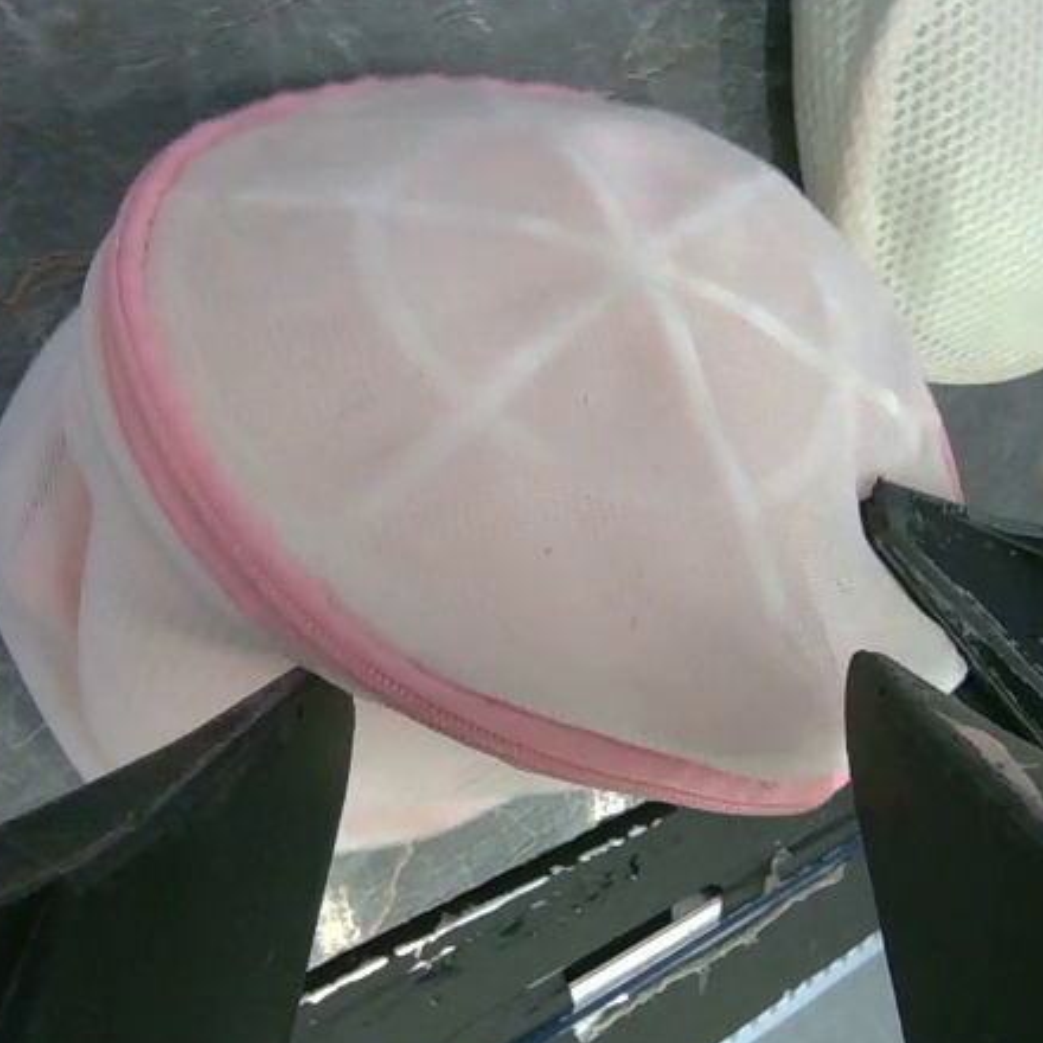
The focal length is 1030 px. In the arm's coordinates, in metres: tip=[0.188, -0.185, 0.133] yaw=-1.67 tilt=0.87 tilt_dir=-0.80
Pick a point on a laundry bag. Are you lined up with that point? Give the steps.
Laundry bag: pixel (468, 404)
Going straight down, the gripper lands at: (593, 671)
Offset right in the image ≈ -0.010 m
Offset up in the image ≈ 0.038 m
Image right, in the arm's axes = (cos(yaw), sin(yaw)) = (cos(-1.67), sin(-1.67)) = (-0.099, -0.995)
Image up, in the arm's axes = (-sin(yaw), cos(yaw)) = (0.995, -0.099)
Move = offset right × image right + offset up × image up = -0.010 × (-0.099, -0.995) + 0.038 × (0.995, -0.099) = (0.039, 0.006) m
Target = tip + move = (0.188, -0.185) + (0.039, 0.006) = (0.227, -0.179) m
Distance to move = √(0.039² + 0.006²) = 0.039 m
Lined up (within 0.02 m)? 0.039 ≥ 0.02, so no
